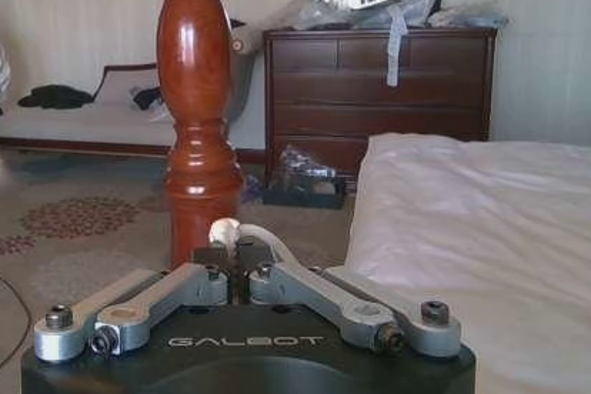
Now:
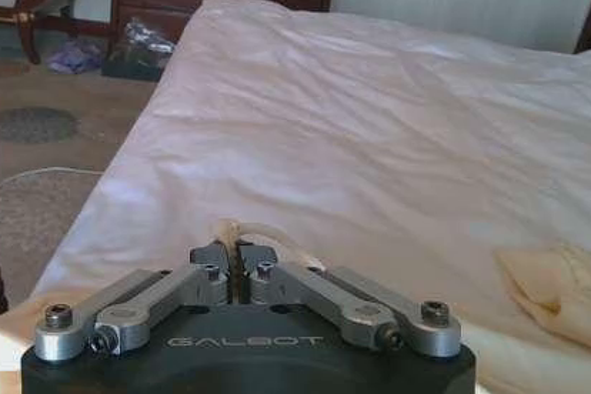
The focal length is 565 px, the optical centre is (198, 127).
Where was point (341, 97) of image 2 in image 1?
[550, 251]
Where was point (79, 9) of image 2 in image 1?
[233, 139]
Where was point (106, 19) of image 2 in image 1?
[261, 147]
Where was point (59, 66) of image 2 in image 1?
hidden
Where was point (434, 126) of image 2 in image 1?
out of view
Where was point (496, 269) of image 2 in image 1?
out of view
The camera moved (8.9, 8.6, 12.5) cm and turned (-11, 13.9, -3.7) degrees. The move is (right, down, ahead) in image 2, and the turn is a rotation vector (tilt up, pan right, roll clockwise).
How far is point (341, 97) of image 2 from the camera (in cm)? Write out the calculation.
Match in image 1: (550, 251)
Lens distortion: small
Corrected for the turn = (550, 251) rotated by (11, -13.9, 3.7) degrees = (372, 149)
Shift in y = 149 - 97 = 52 px
Pixels from centre = 149 - 127 = 22 px
Depth = (focal length × move down - pixels from centre × move ahead) / shift = (565 × 8.6 - 22 × 12.5) / 52 = (4859 - 275) / 52 = 4584 / 52 = 88.2 cm
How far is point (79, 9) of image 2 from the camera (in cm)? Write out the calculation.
Match in image 1: (233, 139)
Lens distortion: small
Corrected for the turn = (233, 139) rotated by (11, -13.9, 3.7) degrees = (97, 26)
Shift in x = 97 - 79 = 18 px
Pixels from centre = 97 - 198 = -101 px
Depth = (focal length × move right - pixels from centre × move ahead) / shift = (565 × 8.9 - (-101) × 12.5) / 18 = (5028.5 - (-1262.5)) / 18 = 6291 / 18 = 349.5 cm
